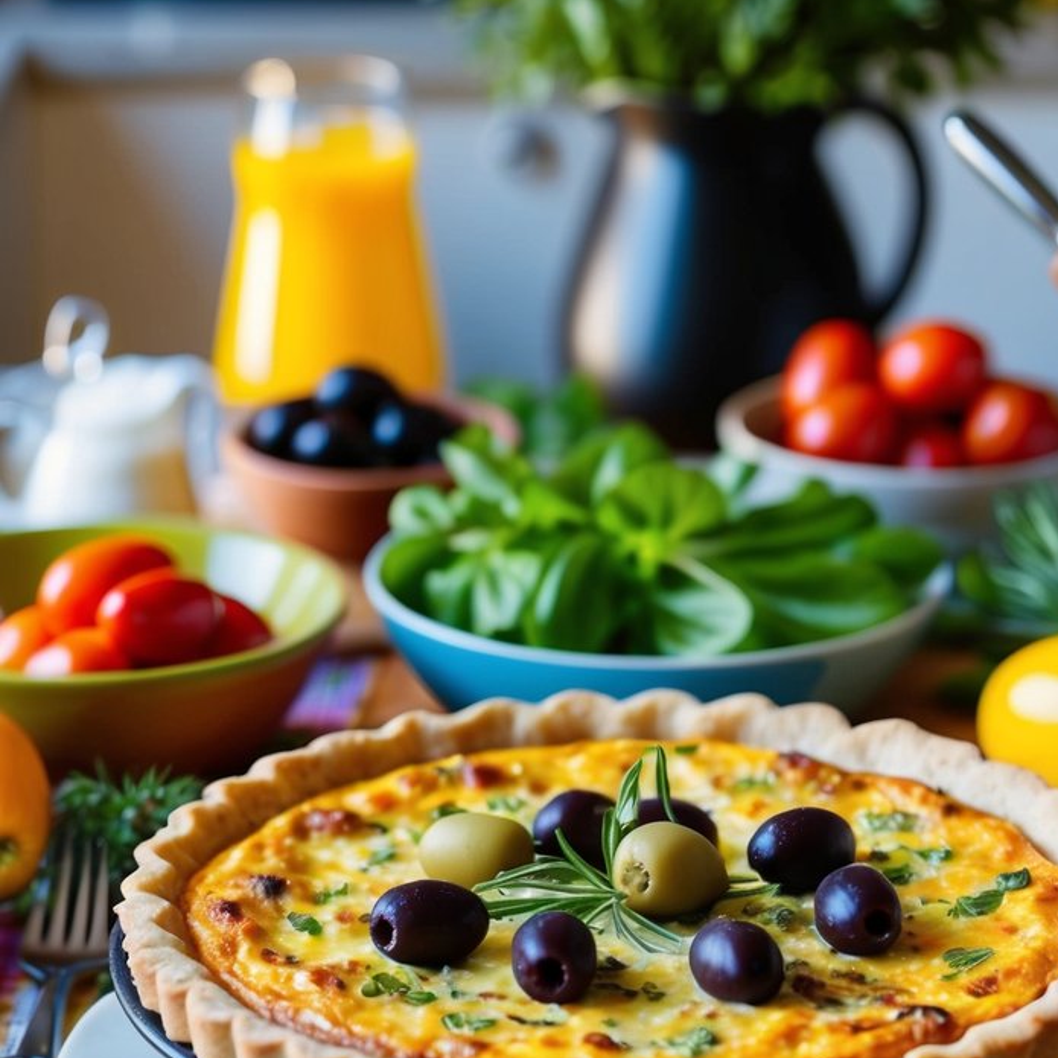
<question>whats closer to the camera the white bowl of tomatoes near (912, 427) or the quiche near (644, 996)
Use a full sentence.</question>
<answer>Comparing the white bowl of tomatoes near (912, 427) with the quiche near (644, 996), the nearer to the camera is the quiche.</answer>
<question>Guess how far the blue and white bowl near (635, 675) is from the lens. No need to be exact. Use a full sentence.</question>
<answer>Judging by eye, the blue and white bowl near (635, 675) is 108 cm from the camera.</answer>
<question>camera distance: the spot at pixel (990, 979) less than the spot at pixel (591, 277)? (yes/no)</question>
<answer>yes</answer>
